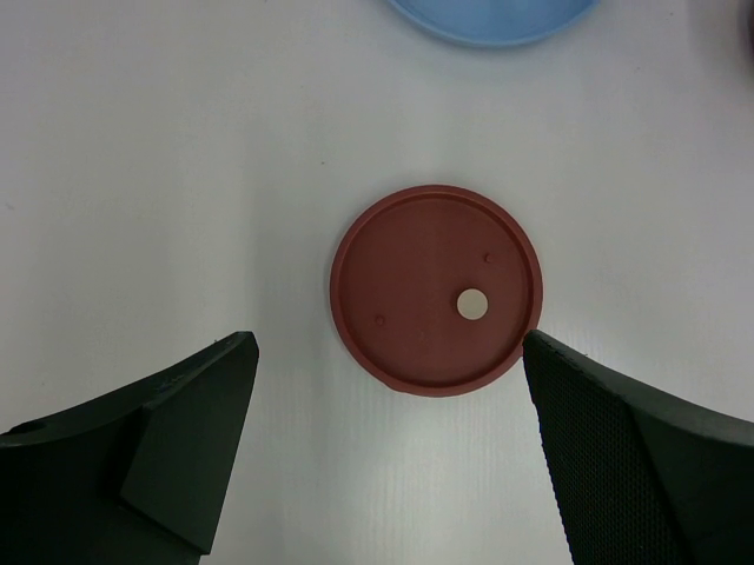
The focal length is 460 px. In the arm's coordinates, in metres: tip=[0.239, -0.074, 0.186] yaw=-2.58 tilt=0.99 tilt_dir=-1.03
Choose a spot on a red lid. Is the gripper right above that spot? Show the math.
Red lid: pixel (436, 241)
Spot straight below the gripper: (382, 340)
Gap right in the image ≈ 0.038 m
Gap up in the image ≈ 0.068 m
Image right, in the arm's axes = (cos(yaw), sin(yaw)) = (cos(-2.58), sin(-2.58)) = (-0.846, -0.533)
Image up, in the arm's axes = (-sin(yaw), cos(yaw)) = (0.533, -0.846)
Move = gap right × image right + gap up × image up = 0.038 × (-0.846, -0.533) + 0.068 × (0.533, -0.846) = (0.004, -0.078) m
Goal = tip + move = (0.239, -0.074) + (0.004, -0.078) = (0.243, -0.152) m
Distance to move = √(0.004² + (-0.078)²) = 0.078 m
Lined up (within 0.02 m)? 0.078 ≥ 0.02, so no
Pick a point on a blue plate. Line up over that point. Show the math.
Blue plate: pixel (469, 22)
Spot straight below the gripper: (382, 340)
Gap right in the image ≈ 0.064 m
Gap up in the image ≈ 0.230 m
Image right, in the arm's axes = (cos(yaw), sin(yaw)) = (cos(-2.58), sin(-2.58)) = (-0.846, -0.533)
Image up, in the arm's axes = (-sin(yaw), cos(yaw)) = (0.533, -0.846)
Move = gap right × image right + gap up × image up = 0.064 × (-0.846, -0.533) + 0.230 × (0.533, -0.846) = (0.068, -0.229) m
Goal = tip + move = (0.239, -0.074) + (0.068, -0.229) = (0.307, -0.303) m
Distance to move = √(0.068² + (-0.229)²) = 0.239 m
Lined up to begin with (within 0.02 m)? 0.239 ≥ 0.02, so no
